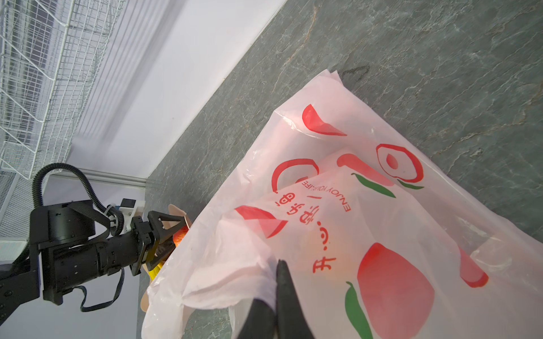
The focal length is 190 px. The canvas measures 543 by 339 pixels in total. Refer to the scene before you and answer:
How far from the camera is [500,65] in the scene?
0.633ft

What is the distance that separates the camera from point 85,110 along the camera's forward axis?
57.3 centimetres

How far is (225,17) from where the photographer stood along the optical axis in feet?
1.567

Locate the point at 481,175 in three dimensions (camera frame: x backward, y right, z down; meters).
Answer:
(-0.185, 0.202, 0.011)

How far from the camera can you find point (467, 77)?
0.208m

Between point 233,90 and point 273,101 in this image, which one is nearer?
point 273,101

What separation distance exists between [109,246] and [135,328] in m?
0.501

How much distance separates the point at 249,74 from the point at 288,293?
496mm

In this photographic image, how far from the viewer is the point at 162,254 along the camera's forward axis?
402 millimetres

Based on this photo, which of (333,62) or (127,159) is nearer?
(333,62)

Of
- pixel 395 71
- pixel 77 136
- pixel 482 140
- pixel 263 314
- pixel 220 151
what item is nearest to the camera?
pixel 263 314

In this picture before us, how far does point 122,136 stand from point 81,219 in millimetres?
458

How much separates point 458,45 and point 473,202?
170mm

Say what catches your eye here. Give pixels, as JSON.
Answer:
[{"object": "plastic bag", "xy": [382, 219]}]

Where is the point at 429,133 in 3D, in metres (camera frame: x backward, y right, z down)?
(-0.220, 0.178, -0.033)

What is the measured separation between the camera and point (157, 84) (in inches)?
22.24

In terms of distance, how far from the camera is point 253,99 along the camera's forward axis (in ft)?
1.485

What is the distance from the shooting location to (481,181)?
0.185 metres
